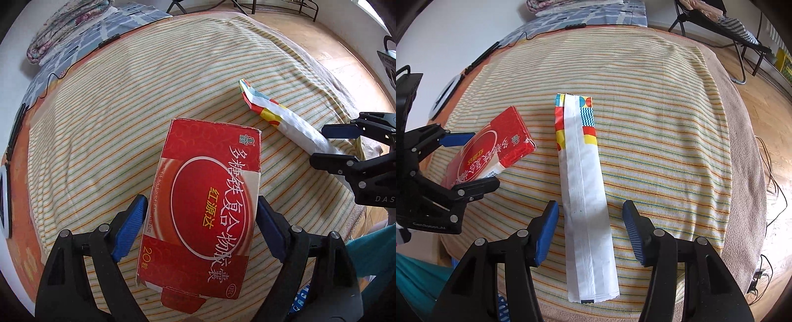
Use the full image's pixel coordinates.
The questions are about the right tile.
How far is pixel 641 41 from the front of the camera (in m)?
0.21

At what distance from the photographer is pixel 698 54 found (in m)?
0.19

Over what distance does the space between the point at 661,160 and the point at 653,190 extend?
0.100 ft

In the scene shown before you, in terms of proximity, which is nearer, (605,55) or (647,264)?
(647,264)

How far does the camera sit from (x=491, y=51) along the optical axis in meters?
0.43

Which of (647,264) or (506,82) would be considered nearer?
(647,264)

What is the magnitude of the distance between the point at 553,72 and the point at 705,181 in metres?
0.26

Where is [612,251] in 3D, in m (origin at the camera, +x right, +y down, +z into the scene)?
(0.016, 0.065, 0.100)

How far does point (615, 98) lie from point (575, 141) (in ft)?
0.26

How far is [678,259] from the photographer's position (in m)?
0.06

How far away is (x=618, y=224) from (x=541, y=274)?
9.0cm

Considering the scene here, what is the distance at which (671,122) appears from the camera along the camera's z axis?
147 mm

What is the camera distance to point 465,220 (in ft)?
0.48

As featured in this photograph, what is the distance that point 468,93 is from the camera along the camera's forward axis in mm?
279

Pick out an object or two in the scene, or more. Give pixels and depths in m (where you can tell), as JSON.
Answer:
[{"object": "folding chair", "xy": [725, 27]}, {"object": "striped blanket", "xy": [656, 104], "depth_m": 0.157}, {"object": "white wrapper", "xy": [584, 193], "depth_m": 0.117}, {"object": "black cable", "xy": [549, 31]}]

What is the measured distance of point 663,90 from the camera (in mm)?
162

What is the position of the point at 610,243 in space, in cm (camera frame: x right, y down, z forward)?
(1.5, 5.9, 10.3)

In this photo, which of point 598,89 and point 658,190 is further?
point 598,89
